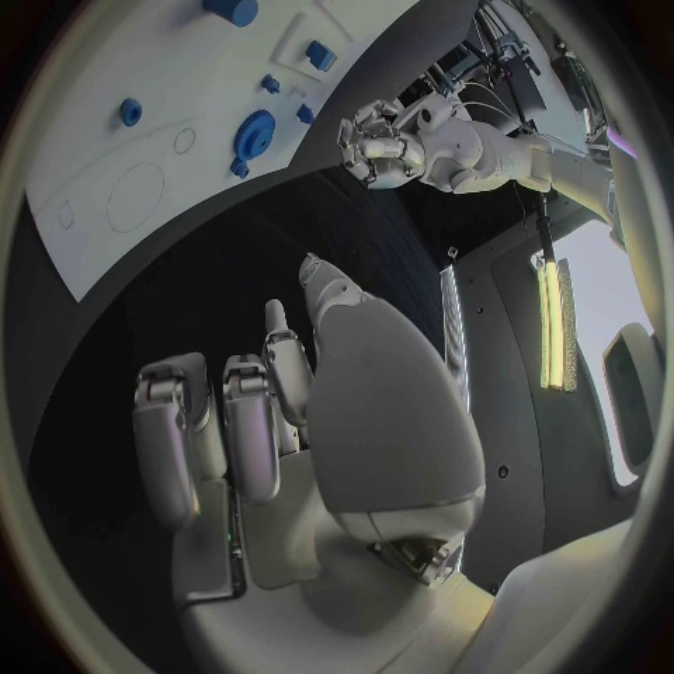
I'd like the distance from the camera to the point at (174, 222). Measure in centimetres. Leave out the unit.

19.6

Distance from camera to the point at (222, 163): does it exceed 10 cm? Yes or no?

Yes.

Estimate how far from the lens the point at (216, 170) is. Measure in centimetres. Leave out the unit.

18.0

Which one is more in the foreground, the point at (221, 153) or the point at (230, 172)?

point at (221, 153)

